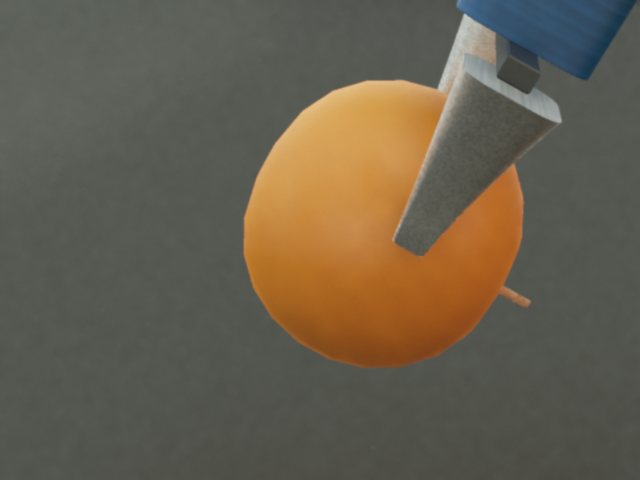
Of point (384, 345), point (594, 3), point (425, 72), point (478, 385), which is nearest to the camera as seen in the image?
point (594, 3)

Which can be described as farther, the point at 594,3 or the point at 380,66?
the point at 380,66

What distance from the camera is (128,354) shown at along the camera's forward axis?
536mm

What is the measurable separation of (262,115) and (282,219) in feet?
1.978

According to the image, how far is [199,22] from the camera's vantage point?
4.267ft

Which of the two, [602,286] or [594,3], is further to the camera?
[602,286]

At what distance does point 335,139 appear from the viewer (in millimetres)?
327

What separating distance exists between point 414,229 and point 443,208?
0.010 meters

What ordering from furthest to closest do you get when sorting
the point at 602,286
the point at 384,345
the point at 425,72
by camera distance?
the point at 425,72 > the point at 602,286 > the point at 384,345

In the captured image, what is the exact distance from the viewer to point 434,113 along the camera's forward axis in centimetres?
33.3

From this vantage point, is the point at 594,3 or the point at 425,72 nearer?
the point at 594,3

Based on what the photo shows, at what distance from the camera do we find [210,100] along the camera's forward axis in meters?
0.973

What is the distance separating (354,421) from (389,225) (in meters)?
0.174

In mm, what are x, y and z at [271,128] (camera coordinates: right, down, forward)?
(-34, -79, 890)

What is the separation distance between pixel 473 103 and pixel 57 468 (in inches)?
9.43

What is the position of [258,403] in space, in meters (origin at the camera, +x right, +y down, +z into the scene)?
(-0.024, 0.064, 0.492)

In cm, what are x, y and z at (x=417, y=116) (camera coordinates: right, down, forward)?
(2.6, -3.3, 33.1)

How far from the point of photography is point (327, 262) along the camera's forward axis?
1.059 ft

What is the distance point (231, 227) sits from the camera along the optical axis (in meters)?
0.690

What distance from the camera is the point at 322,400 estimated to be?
49.3 centimetres

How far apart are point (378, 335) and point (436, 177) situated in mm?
53

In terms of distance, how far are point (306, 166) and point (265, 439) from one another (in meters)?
0.166

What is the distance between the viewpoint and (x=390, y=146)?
0.323 metres
